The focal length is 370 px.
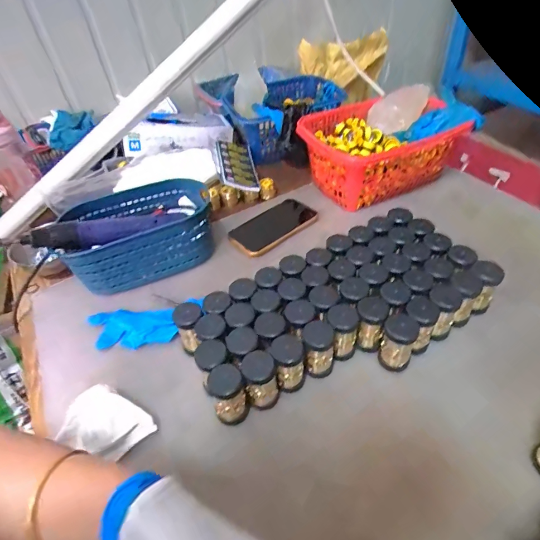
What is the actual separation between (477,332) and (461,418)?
124 millimetres

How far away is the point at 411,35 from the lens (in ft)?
3.542

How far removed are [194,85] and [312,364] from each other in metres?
0.748

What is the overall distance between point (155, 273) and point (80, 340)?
13.2 cm

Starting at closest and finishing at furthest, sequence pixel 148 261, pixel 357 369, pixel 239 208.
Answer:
pixel 357 369 < pixel 148 261 < pixel 239 208

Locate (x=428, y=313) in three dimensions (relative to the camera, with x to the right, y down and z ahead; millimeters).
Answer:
(172, 47, 398)

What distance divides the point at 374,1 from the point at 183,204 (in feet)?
2.731

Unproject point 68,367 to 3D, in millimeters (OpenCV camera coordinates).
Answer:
(-258, 125, 470)

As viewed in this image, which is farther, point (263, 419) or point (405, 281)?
point (405, 281)

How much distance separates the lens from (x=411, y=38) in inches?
42.61

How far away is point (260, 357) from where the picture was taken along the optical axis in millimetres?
376

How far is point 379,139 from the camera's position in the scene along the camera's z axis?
617 millimetres

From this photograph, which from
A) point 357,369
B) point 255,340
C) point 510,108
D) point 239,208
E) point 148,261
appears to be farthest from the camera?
point 510,108

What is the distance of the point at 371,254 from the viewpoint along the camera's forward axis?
0.474 meters

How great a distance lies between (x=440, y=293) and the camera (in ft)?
1.367

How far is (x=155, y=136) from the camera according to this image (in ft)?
2.339

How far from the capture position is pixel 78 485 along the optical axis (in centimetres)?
25.3

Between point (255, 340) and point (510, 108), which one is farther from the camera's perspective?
point (510, 108)

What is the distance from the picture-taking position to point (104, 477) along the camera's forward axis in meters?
0.263

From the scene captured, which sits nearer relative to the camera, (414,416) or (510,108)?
(414,416)

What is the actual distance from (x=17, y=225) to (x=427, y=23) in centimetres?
117.8

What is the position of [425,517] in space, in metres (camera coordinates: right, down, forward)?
(0.140, 0.224, 0.332)

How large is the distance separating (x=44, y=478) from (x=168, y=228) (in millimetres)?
326
